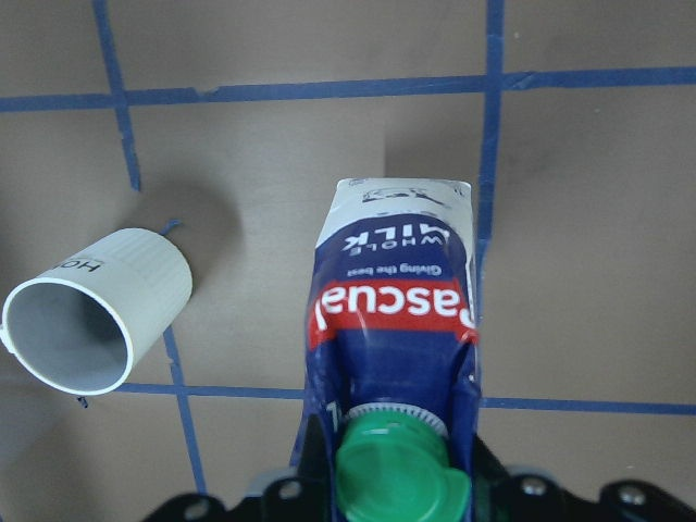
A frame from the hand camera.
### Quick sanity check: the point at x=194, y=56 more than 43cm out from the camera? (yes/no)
no

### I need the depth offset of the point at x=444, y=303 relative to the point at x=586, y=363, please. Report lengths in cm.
-24.0

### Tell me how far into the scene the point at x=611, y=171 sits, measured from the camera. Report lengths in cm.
31.9

